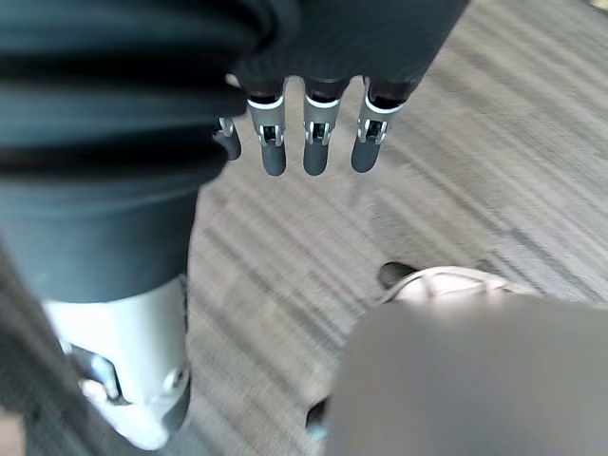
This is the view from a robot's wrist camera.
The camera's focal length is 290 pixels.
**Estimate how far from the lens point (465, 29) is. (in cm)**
Approximately 60.9 centimetres.

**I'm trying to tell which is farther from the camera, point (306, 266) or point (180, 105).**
Point (306, 266).

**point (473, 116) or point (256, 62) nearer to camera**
Point (256, 62).

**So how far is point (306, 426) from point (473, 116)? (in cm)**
Approximately 69.5 centimetres.

